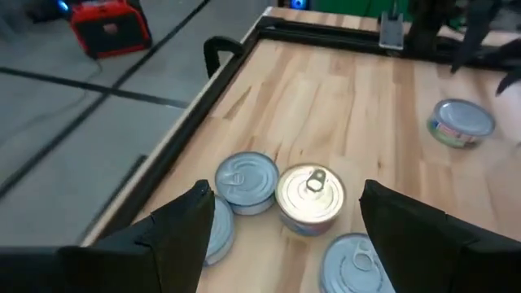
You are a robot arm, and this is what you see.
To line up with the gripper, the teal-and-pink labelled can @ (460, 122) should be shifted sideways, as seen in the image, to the left.
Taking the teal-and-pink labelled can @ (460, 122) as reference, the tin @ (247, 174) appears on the left side in the photo.
